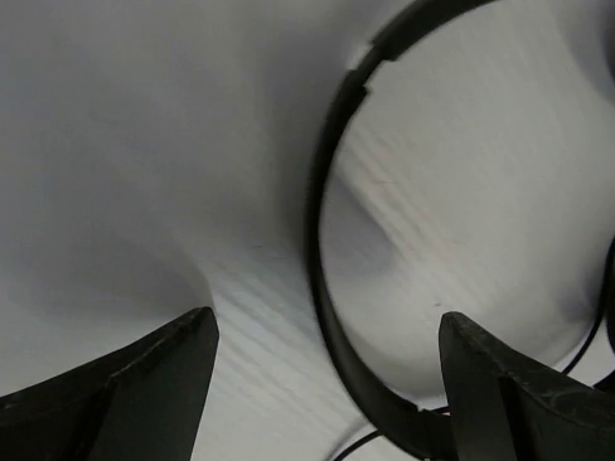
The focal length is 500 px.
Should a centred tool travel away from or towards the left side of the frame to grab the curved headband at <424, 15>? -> away from
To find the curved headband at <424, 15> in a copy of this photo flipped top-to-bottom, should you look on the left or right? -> right
